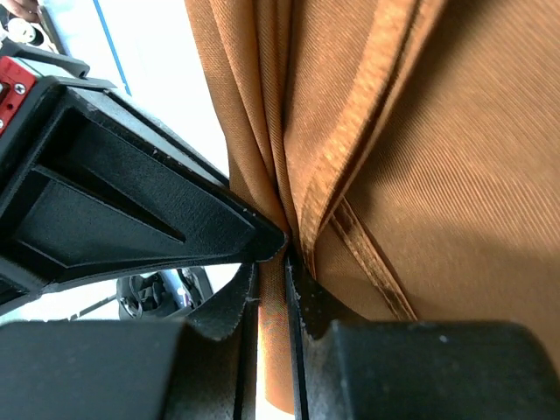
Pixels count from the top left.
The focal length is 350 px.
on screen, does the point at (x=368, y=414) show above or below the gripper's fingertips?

below

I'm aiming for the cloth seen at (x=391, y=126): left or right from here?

right

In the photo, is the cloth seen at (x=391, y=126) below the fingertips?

no

